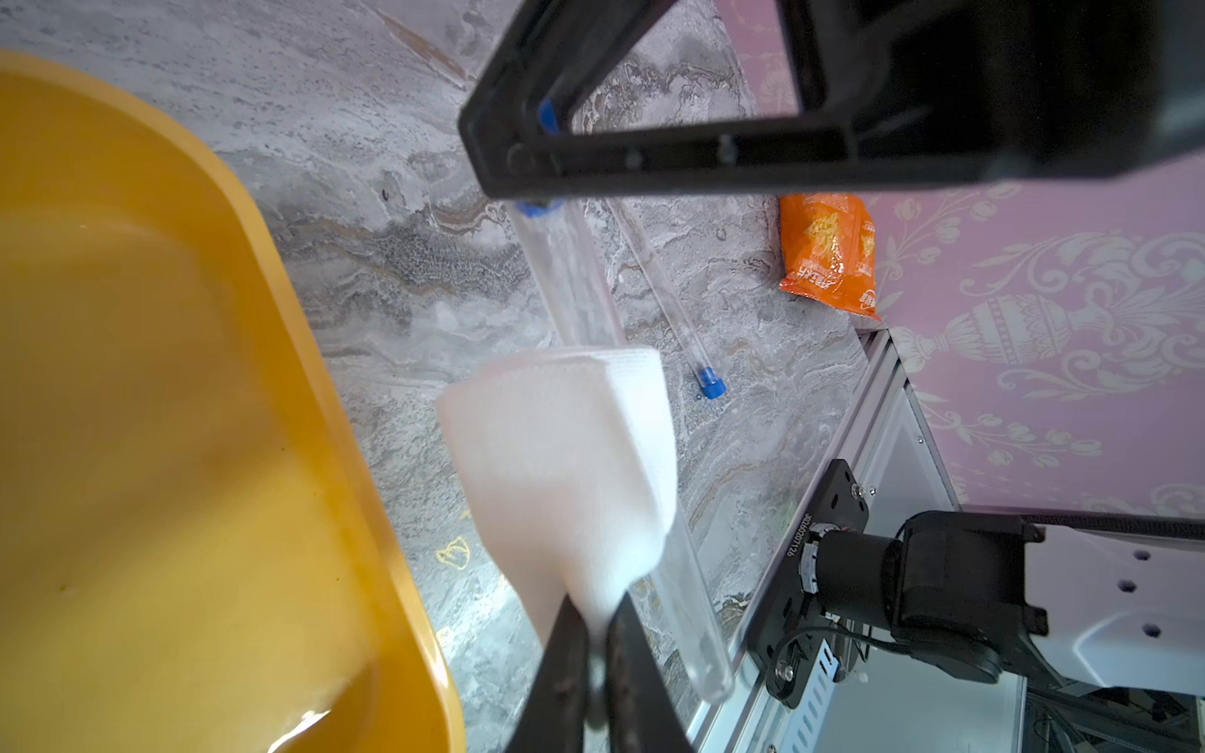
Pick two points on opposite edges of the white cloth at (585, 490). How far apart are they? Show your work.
Actual span: about 4.6 cm
Edges: (471, 513), (676, 473)
Span in pixels = sqrt((676 - 471)^2 + (513 - 473)^2) = 209 px
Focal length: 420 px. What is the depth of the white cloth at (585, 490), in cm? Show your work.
Depth = focal length * actual span / span in pixels = 420 * 4.6 / 209 = 9.2 cm
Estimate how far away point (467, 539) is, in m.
0.209
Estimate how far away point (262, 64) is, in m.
0.186
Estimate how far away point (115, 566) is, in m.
0.140
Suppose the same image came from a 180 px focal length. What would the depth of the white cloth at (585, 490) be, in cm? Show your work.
Depth = focal length * actual span / span in pixels = 180 * 4.6 / 209 = 4.0 cm
